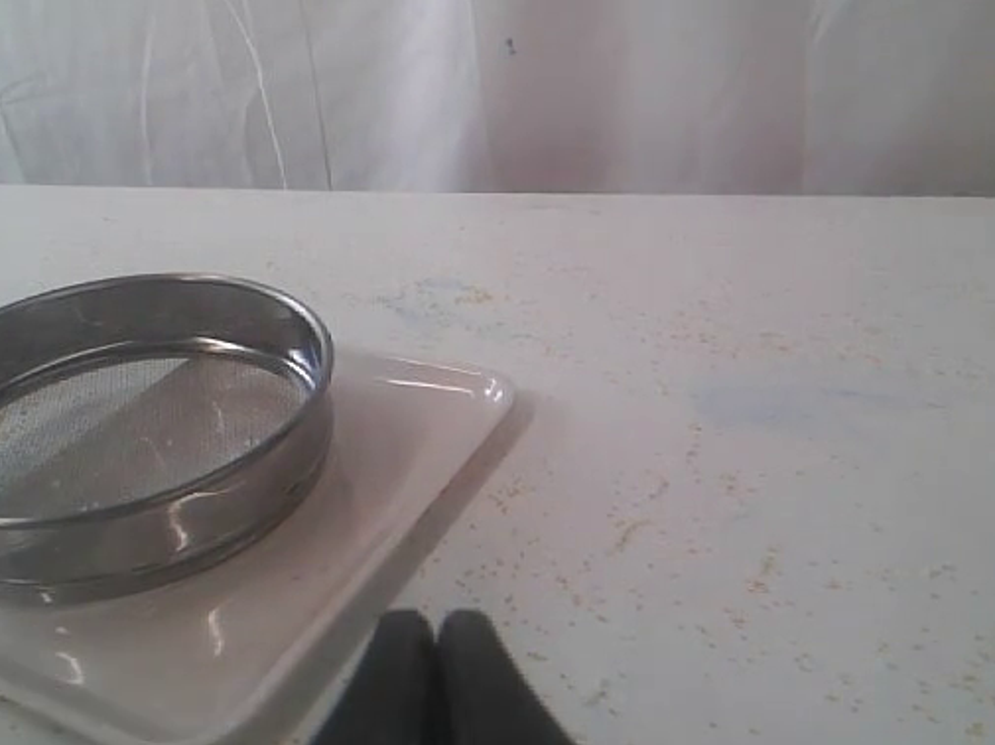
Before grasping the round sieve @ [99, 430], should you move the gripper right?
Answer:
no
Before grasping the white tray @ [278, 608], should you move the gripper right?
Answer:
no
What's the forward offset of the round sieve @ [99, 430] from the fingertips along the tool axis? A rough figure will do.
Answer:
The round sieve @ [99, 430]: 37 centimetres.
How far away from the viewer does the white tray @ [278, 608] sit? A rough figure will do.
Answer:
Around 38 centimetres.
